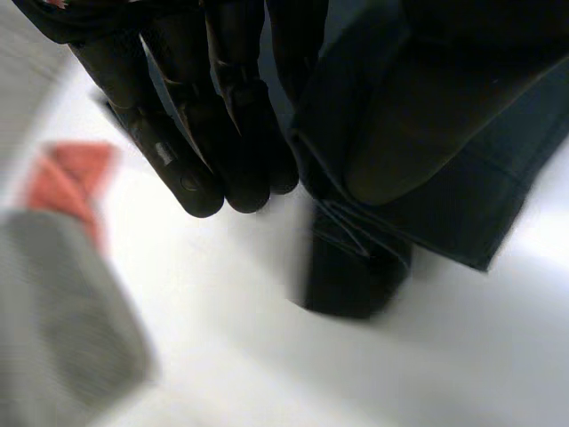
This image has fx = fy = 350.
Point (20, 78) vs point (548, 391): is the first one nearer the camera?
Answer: Nope
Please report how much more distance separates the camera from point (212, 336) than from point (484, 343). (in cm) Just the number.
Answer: 6.1
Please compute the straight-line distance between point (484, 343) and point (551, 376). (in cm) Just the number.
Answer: 4.6
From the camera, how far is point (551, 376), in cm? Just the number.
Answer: 25.0
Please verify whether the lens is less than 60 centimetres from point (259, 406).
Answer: Yep
